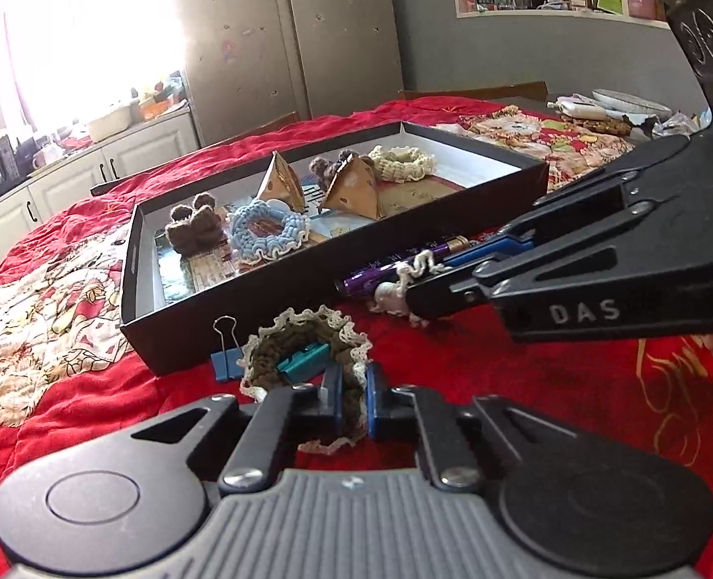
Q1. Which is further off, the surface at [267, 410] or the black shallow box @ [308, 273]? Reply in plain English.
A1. I think the black shallow box @ [308, 273].

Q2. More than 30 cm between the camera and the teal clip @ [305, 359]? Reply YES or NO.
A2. NO

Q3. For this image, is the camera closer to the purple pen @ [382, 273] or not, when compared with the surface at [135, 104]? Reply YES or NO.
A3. YES

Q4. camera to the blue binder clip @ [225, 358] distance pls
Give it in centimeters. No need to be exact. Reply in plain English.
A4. Depth: 18 cm.

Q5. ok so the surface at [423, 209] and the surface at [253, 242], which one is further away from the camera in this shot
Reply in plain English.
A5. the surface at [253, 242]

